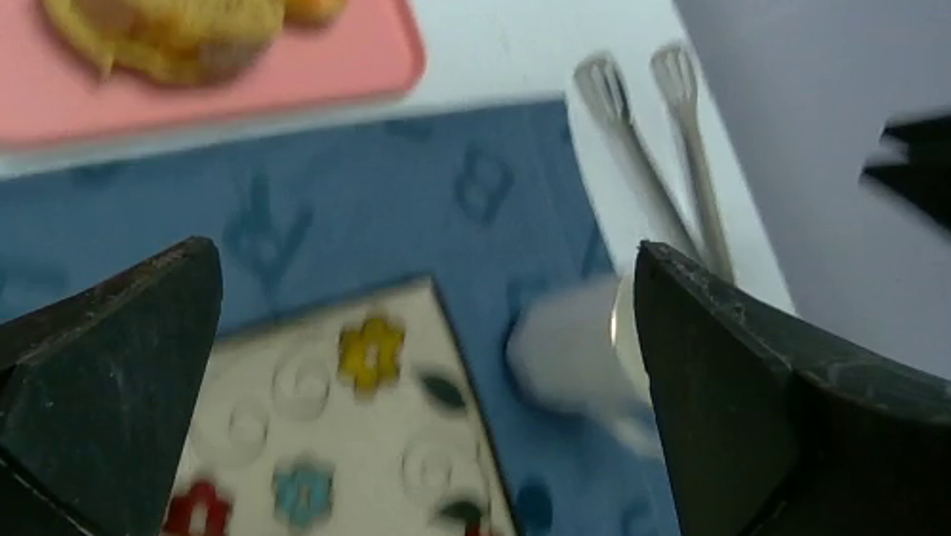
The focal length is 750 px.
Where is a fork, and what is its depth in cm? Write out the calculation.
Position in the image: (675, 75)
Edge pixels: (666, 47), (733, 270)
Span in the image = √((733 - 666)² + (270 - 47)²) = 233 px
Real span ≈ 23.3 cm
Depth = focal length × real span / span in the image = 750 × 23.3 / 233 = 75.0 cm
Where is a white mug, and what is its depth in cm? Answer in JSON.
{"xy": [572, 348], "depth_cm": 46.1}
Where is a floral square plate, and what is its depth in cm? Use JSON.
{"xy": [340, 498], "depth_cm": 41.2}
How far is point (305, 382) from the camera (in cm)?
41.9
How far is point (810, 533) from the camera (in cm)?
7.9
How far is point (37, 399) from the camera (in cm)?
8.2
